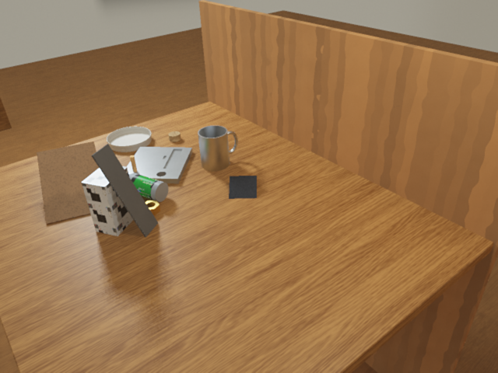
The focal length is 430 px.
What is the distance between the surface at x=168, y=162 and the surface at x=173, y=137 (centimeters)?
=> 15.8 cm
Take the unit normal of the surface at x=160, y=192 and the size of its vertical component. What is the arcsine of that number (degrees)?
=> 0 degrees
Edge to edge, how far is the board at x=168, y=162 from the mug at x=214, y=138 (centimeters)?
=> 4.4 cm
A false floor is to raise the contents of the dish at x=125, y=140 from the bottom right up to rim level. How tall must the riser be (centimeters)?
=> 2.1 cm
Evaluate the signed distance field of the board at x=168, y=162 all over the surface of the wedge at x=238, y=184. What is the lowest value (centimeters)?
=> 14.8 cm
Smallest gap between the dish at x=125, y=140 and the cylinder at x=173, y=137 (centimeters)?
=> 5.7 cm
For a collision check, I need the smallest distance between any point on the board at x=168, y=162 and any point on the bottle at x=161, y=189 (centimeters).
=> 1.0 cm
